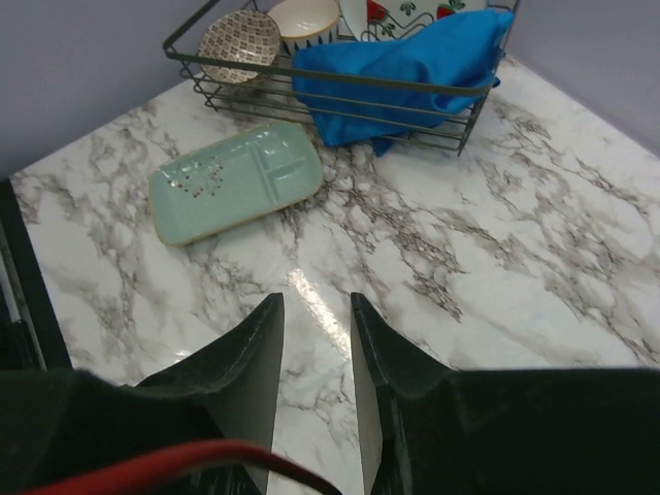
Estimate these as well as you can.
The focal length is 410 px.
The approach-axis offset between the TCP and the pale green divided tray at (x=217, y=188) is 12.7 inches.
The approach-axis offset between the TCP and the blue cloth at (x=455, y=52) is 13.6 inches.
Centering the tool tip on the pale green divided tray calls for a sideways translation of 5.6 inches left.
